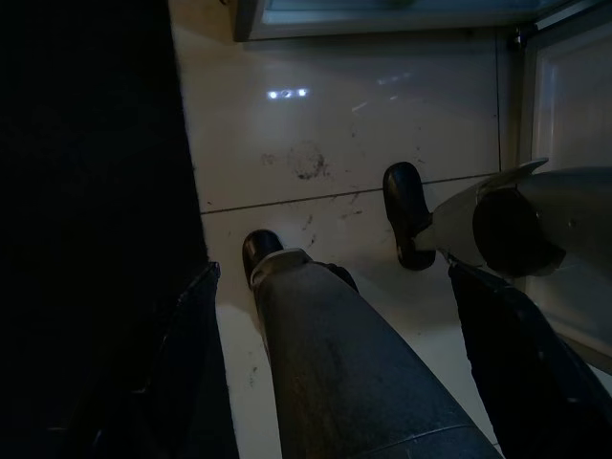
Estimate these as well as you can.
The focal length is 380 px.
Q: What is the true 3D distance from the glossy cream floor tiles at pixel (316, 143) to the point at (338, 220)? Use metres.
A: The point at (338, 220) lies at a distance from the glossy cream floor tiles at pixel (316, 143) of about 0.134 meters.
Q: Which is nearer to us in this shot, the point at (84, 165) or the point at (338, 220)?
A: Of the point at (338, 220) and the point at (84, 165), the one nearer the lens is the point at (84, 165).
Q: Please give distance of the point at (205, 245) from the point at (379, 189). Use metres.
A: The distance separating the point at (205, 245) and the point at (379, 189) is roughly 0.310 meters.
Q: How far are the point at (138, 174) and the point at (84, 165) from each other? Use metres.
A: The distance from the point at (138, 174) to the point at (84, 165) is 0.075 meters.
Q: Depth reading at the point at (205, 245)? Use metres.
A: From the lens, the point at (205, 245) is about 0.622 meters away.
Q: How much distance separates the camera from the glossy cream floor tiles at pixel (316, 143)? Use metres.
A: Along the camera's viewing axis, the glossy cream floor tiles at pixel (316, 143) is 0.639 meters out.
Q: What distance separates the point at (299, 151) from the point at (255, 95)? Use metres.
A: The segment joining the point at (299, 151) and the point at (255, 95) has a length of 0.112 meters.
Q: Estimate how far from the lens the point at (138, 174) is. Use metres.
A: Seen from the camera, the point at (138, 174) lies at a depth of 0.584 meters.
